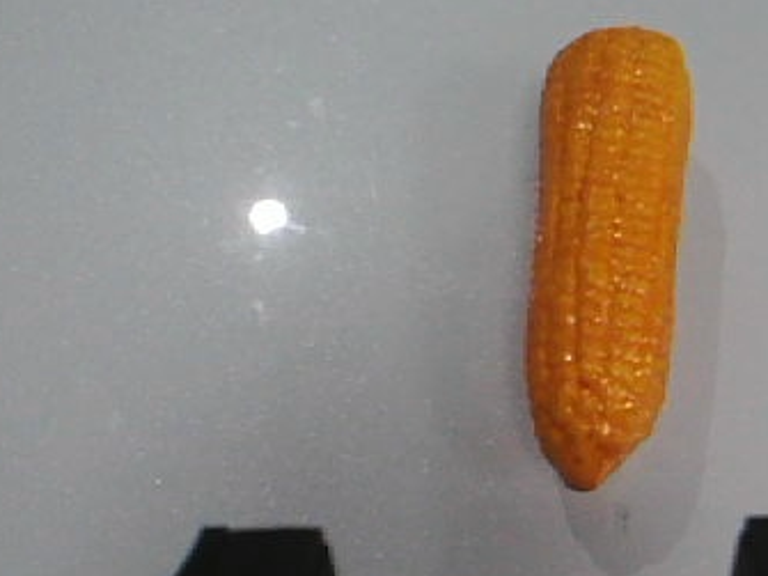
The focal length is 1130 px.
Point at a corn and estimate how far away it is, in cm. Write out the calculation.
Position in the image: (615, 102)
Opposite edges: (592, 488), (622, 28)
Size in the image = √((622 − 592)² + (488 − 28)²) = 461 px
True size ≈ 13.1 cm
Depth = focal length × true size ÷ size in the image = 1130 × 13.1 ÷ 461 = 32.1 cm
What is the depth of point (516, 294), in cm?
33.5
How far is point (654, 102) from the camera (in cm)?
31.2
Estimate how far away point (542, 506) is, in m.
0.31
